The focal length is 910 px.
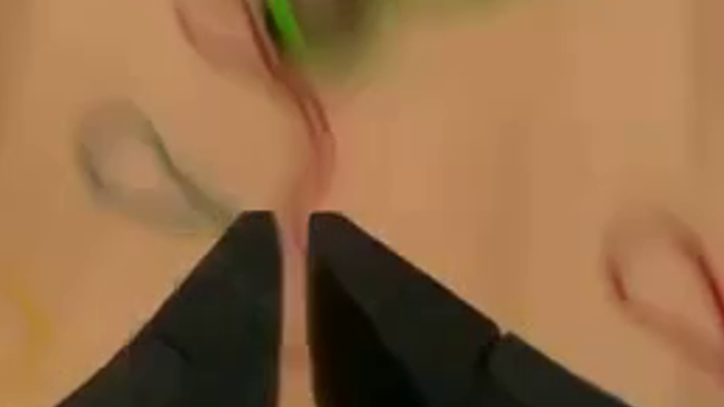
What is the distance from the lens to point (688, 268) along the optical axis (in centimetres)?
31.5

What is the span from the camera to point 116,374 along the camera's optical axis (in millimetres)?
66

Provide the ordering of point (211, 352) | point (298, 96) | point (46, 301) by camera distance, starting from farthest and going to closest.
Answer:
point (298, 96)
point (46, 301)
point (211, 352)

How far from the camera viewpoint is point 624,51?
0.33 m

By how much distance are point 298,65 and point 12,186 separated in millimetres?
109

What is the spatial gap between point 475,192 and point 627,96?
0.06 meters

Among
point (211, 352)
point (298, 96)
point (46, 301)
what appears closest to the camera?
point (211, 352)

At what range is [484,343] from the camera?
0.253 ft

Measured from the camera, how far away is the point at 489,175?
317 millimetres

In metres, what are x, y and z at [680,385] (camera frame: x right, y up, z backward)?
(0.094, -0.054, -0.307)

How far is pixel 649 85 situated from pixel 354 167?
10.3cm

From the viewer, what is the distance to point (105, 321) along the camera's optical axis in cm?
29.7

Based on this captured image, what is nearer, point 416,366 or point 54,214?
point 416,366

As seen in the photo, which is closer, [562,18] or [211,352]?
[211,352]

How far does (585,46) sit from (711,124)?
4.7cm

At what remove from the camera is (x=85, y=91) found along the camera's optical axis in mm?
313

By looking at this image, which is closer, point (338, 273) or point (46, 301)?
point (338, 273)

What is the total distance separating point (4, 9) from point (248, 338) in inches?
11.23

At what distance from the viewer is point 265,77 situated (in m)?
0.32

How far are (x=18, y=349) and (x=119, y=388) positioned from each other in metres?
0.25

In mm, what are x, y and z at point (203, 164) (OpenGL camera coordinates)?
(-55, 13, -310)

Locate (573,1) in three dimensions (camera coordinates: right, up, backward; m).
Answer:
(0.073, 0.072, -0.333)

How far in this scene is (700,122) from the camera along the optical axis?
1.070 ft
